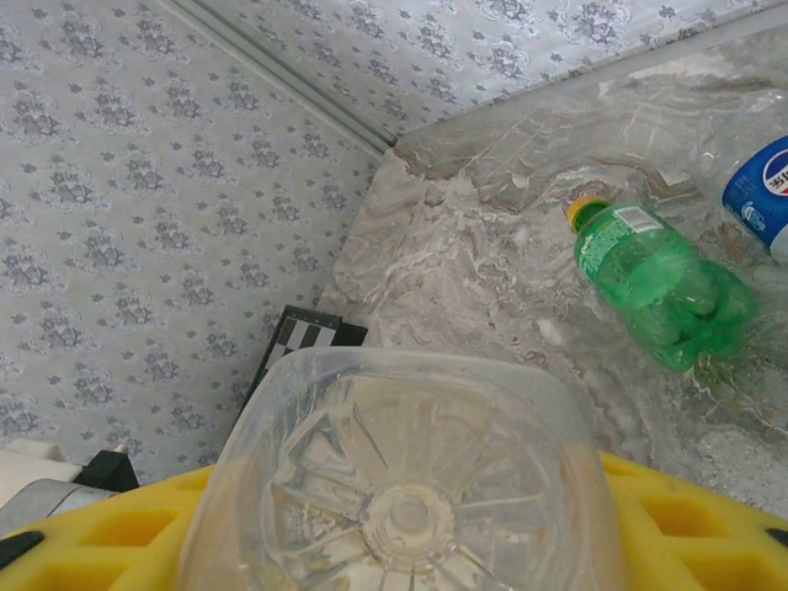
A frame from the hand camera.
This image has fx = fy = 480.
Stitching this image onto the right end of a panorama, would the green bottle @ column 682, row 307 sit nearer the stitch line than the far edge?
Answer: No
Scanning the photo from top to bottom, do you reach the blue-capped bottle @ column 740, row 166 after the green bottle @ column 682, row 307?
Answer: No
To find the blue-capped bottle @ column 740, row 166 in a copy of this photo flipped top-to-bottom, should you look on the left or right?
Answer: Right
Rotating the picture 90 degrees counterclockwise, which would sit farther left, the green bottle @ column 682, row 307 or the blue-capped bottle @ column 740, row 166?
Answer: The blue-capped bottle
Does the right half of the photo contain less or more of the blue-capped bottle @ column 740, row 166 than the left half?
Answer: More
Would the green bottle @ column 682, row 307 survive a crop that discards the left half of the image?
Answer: Yes
